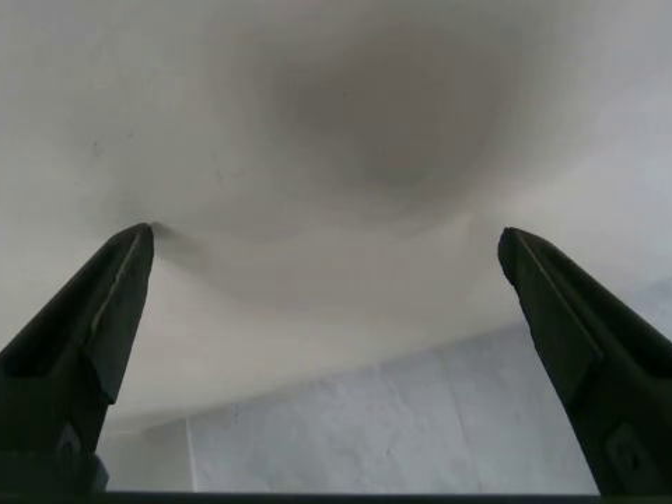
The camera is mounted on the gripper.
Query: Of point (247, 476) and point (374, 480), which is a longer way from the camera?
Result: Point (247, 476) is deeper.
Query: Of the two, point (184, 476) and point (395, 415), which one is farther back?
Result: Point (184, 476), it's more distant.
Query: What's the distance to point (515, 457) from the camera position (meters)?
Result: It's about 0.577 m away.
Query: Quick one: depth of point (406, 410) (meters)?
Result: 0.662 m, roughly.
